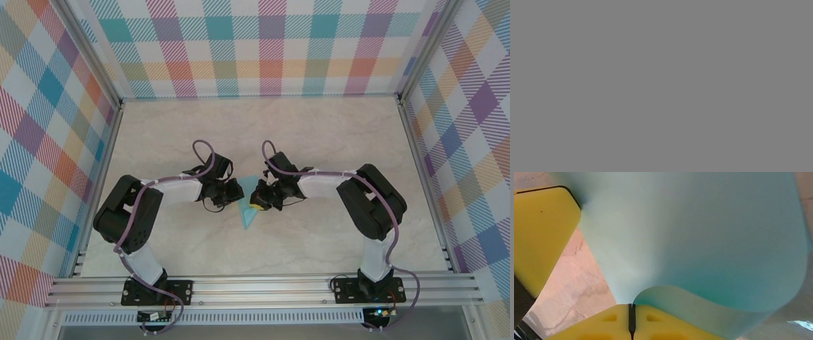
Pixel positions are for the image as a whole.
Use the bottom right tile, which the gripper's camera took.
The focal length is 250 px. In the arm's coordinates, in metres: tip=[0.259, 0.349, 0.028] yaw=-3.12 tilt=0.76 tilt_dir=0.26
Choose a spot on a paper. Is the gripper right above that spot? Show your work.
Paper: at (670, 184)
Spot straight below the gripper: (656, 294)
Offset right in the picture ≈ 0.000 m
Offset up in the picture ≈ 0.048 m
Picture right, in the arm's axes = (cos(yaw), sin(yaw)) = (cos(-3.12), sin(-3.12)) = (-1.000, -0.022)
Picture up, in the arm's axes = (-sin(yaw), cos(yaw)) = (0.022, -1.000)
Move = offset right × picture right + offset up × picture up = 0.000 × (-1.000, -0.022) + 0.048 × (0.022, -1.000) = (0.001, -0.048) m
Target = tip + move = (0.259, 0.349) + (0.001, -0.048) = (0.260, 0.301) m
Length of the move = √(0.001² + (-0.048)²) = 0.048 m
Lined up (within 0.02 m)? 0.048 ≥ 0.02, so no
